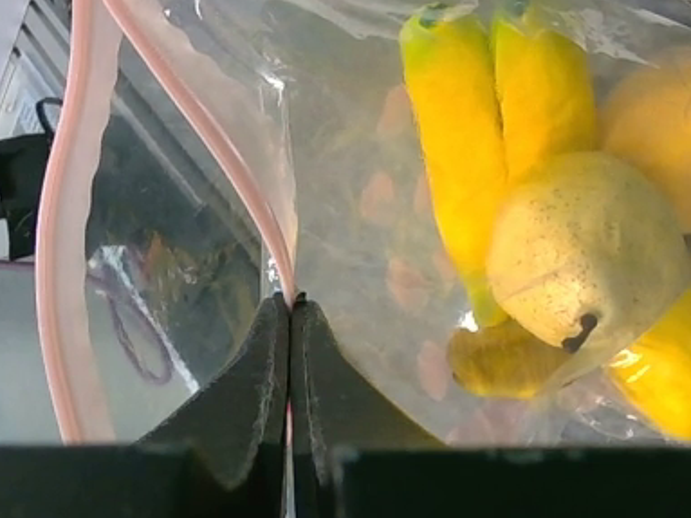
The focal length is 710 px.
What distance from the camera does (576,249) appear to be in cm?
24.3

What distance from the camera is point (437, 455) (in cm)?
3.5

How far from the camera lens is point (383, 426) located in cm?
8.4

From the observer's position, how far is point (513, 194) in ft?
0.861

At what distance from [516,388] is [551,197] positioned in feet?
0.278

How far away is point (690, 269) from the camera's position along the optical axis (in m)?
0.265

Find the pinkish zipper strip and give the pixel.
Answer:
(233, 172)

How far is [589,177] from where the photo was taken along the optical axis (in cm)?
25.0

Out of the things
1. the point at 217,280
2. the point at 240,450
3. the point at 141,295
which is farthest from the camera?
the point at 141,295

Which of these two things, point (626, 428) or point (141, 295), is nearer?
point (626, 428)

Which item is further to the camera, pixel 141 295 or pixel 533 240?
pixel 141 295

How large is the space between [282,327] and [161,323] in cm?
50.8

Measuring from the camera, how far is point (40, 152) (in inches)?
19.74

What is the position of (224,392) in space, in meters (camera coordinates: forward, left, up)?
(0.095, 0.016, -0.018)

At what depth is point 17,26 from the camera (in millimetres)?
741

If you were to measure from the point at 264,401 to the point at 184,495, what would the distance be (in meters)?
0.057

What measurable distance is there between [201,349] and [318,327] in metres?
0.469

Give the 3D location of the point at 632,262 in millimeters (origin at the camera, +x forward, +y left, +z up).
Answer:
(242, -96, -1)
